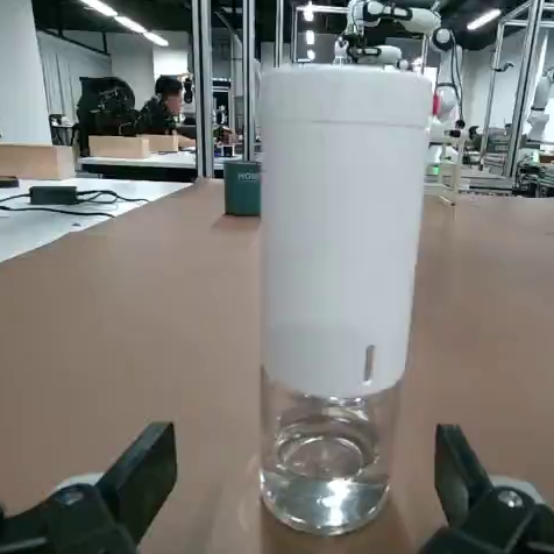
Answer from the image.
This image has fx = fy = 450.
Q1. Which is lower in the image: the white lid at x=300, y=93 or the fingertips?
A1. The fingertips are lower in the image.

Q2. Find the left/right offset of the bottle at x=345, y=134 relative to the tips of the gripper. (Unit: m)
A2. Centering the tool tip on the bottle at x=345, y=134 calls for a sideways translation of 0.012 meters to the right.

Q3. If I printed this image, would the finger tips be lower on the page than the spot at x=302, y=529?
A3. No.

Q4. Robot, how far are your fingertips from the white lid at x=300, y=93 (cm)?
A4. Measured from the fingertips, the white lid at x=300, y=93 is 11.0 centimeters away.

